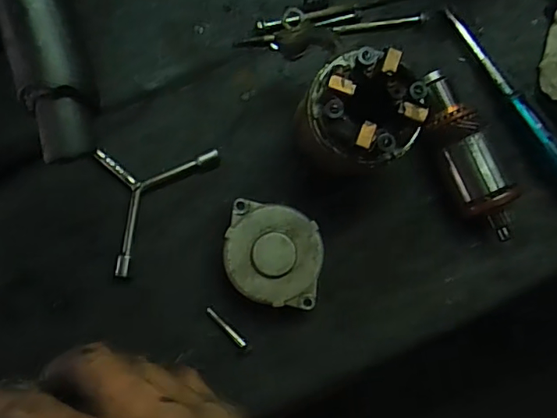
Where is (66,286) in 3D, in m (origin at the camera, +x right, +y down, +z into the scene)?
(-0.170, 0.062, 0.428)

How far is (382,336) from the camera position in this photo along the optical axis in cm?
44.1

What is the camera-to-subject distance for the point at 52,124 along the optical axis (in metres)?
0.203

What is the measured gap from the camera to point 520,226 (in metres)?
0.457

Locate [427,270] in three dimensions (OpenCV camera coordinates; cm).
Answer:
(12.5, 5.1, 44.8)

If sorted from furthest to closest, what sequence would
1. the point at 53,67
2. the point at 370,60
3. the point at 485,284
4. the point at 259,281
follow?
the point at 485,284 > the point at 259,281 > the point at 370,60 > the point at 53,67

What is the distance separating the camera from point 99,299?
1.398 feet

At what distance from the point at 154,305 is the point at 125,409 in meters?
0.240

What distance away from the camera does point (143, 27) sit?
45.0 centimetres

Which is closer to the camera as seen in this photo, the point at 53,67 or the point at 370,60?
the point at 53,67

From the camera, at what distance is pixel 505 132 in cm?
46.5

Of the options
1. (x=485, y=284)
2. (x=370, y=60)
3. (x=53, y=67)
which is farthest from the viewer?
(x=485, y=284)

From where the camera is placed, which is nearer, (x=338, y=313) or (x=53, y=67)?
(x=53, y=67)

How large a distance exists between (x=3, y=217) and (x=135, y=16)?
0.653 feet

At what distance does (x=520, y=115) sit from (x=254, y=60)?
231mm

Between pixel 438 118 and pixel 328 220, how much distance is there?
0.121m

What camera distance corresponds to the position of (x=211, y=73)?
0.455m

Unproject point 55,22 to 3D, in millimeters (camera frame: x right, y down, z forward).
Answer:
(-85, -71, 203)

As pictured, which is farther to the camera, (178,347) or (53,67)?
(178,347)

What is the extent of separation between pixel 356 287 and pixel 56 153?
11.56 inches

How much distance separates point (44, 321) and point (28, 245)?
0.063m

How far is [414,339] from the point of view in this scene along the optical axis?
17.73 inches

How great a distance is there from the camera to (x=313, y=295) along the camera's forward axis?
414 millimetres
